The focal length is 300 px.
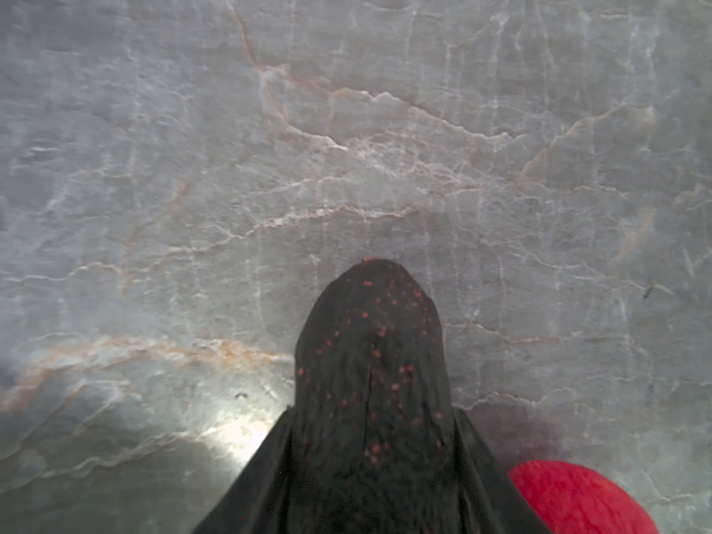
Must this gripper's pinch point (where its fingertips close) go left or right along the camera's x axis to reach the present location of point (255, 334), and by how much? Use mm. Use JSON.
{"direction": "left", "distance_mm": 42}

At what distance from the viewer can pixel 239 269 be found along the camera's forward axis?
4.60 inches

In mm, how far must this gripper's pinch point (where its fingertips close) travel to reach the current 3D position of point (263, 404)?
44

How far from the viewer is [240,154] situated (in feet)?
0.380

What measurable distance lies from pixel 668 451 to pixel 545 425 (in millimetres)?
52

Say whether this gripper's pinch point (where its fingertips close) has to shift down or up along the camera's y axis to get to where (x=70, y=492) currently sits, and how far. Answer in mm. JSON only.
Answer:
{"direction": "down", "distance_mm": 31}

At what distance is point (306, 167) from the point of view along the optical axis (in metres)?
0.116

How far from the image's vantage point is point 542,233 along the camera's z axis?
11.6cm

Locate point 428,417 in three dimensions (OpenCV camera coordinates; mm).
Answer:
(17, 32, 70)

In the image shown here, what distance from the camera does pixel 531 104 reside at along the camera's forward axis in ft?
0.374

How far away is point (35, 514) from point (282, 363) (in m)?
0.104

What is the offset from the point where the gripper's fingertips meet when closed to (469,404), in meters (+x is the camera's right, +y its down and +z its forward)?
(0.041, 0.003, 0.021)

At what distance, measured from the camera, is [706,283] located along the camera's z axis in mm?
115

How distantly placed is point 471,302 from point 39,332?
164 millimetres

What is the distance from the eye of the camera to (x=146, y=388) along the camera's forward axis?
11.8 centimetres

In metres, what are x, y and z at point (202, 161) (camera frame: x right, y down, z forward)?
(-0.058, -0.038, 0.116)

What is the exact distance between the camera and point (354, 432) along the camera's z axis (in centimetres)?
6.7

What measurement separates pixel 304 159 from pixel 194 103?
0.151ft

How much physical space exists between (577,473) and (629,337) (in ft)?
0.183

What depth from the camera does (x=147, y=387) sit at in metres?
0.118

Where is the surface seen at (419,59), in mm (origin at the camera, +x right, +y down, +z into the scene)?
(25, -76, 114)
